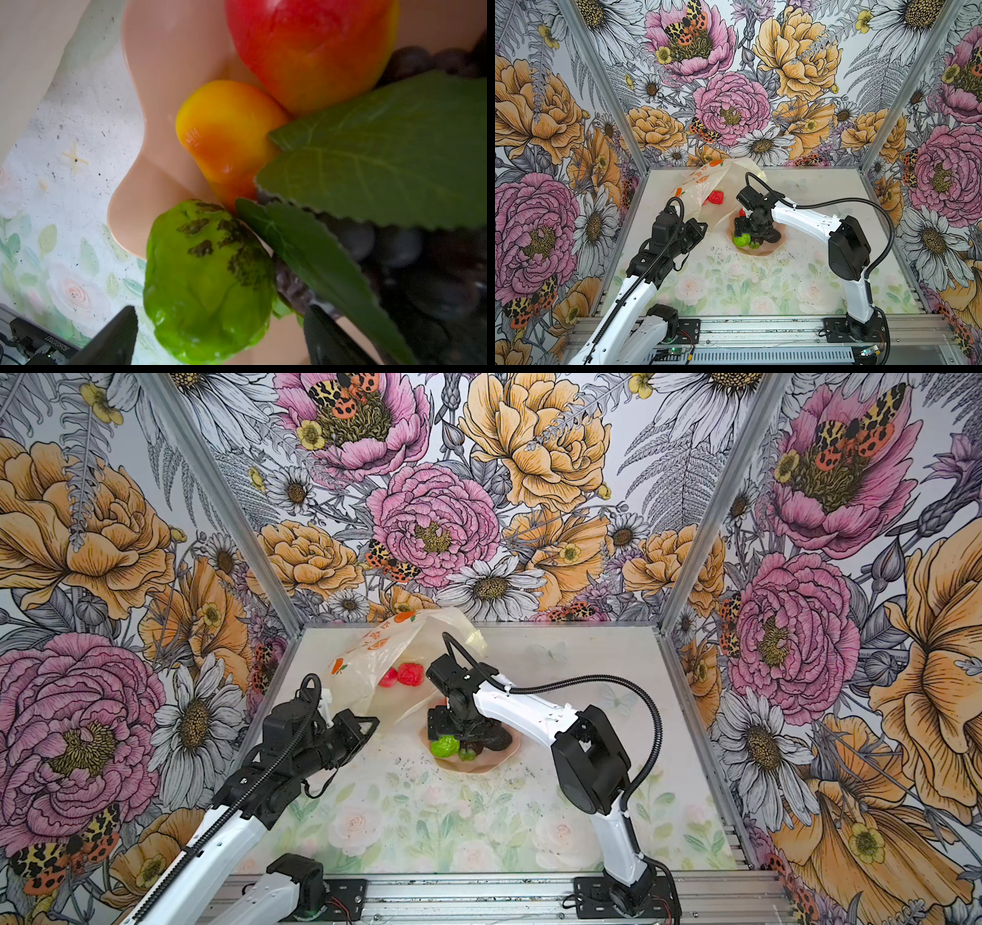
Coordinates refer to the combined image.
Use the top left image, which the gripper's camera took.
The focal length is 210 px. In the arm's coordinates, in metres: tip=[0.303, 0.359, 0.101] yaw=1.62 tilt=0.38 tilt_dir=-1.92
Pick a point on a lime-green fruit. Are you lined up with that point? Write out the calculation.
Lime-green fruit: pixel (209, 285)
Where the gripper would land: (218, 317)
Gap right in the image ≈ -0.001 m
Gap up in the image ≈ 0.025 m
Image right, in the arm's axes = (cos(yaw), sin(yaw)) = (cos(1.62), sin(1.62)) = (-0.049, 0.999)
Image up, in the arm's axes = (-sin(yaw), cos(yaw)) = (-0.999, -0.049)
Move = gap right × image right + gap up × image up = -0.001 × (-0.049, 0.999) + 0.025 × (-0.999, -0.049) = (-0.025, -0.002) m
New position = tip + move = (0.303, 0.359) + (-0.025, -0.002) = (0.278, 0.357) m
Length of the move = √((-0.025)² + (-0.002)²) = 0.025 m
Lined up (within 0.02 m)? 0.025 ≥ 0.02, so no
